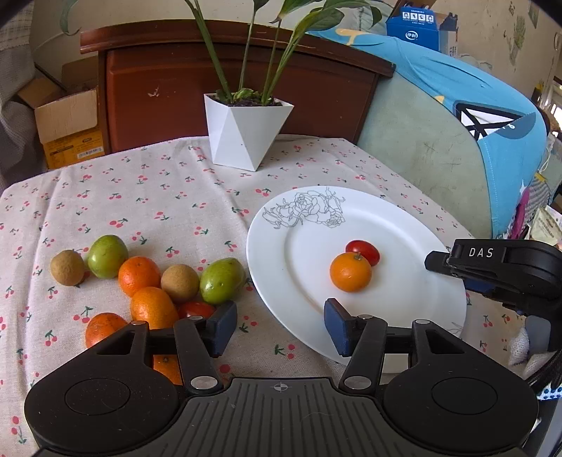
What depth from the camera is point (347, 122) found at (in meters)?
0.441

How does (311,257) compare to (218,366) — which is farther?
(311,257)

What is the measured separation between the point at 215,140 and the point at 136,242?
0.159 meters

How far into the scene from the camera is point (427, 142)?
0.364 m

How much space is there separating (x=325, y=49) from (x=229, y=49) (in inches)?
5.51

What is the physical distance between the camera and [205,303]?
0.507ft

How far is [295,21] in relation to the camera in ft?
1.830

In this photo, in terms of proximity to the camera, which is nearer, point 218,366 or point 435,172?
point 218,366

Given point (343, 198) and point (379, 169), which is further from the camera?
point (379, 169)

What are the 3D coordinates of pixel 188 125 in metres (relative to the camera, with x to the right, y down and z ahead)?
(-0.128, -0.160, 0.316)

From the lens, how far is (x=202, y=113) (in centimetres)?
31.4

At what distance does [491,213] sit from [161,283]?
41.6 centimetres

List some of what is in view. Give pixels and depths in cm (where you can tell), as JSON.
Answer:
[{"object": "white plate", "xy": [404, 246], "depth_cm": 23.1}, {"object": "brown wooden headboard", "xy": [232, 79]}, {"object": "red cherry tomato", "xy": [364, 250], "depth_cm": 20.1}, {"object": "white angular pot", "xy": [246, 134], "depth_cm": 26.9}, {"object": "cardboard box", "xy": [67, 123]}, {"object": "green cushion", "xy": [422, 151], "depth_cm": 38.0}]

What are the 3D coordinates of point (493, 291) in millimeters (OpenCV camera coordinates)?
(141, 32, 132)

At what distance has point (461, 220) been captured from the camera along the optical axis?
34.4cm

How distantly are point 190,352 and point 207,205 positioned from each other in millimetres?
183

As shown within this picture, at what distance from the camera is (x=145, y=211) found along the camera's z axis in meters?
0.220

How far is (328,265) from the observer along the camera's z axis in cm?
20.5
